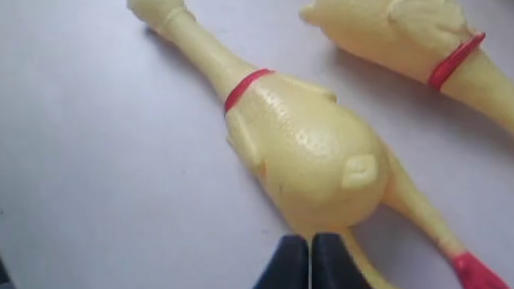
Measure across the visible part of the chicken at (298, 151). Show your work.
Actual size: about 7.5 cm
Edges: (261, 184), (347, 109)
Size in pixels = sqrt((347 - 261)^2 + (184 - 109)^2) = 114 px
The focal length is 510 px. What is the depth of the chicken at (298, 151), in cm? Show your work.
Distance = focal length * actual size / size in pixels = 510 * 7.5 / 114 = 33.6 cm
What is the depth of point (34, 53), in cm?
43.2
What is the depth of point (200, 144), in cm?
39.6
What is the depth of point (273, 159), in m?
0.328
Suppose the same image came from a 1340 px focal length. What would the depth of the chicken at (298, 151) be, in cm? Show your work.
Distance = focal length * actual size / size in pixels = 1340 * 7.5 / 114 = 88.2 cm
